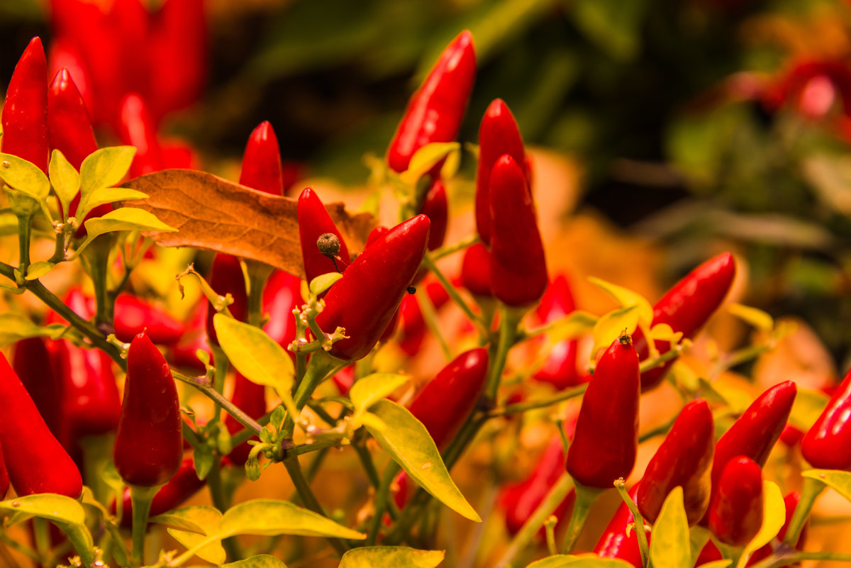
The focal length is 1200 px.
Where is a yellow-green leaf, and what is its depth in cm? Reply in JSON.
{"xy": [418, 455], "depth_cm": 24.1}
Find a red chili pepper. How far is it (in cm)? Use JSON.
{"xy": [147, 418], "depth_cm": 24.6}
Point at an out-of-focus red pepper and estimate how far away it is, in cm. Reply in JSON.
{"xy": [608, 420], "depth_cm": 25.7}
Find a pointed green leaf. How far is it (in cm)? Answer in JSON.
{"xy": [281, 521], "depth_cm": 23.4}
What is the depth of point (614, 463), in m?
0.263
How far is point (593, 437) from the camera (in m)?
0.261
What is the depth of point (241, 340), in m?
0.241
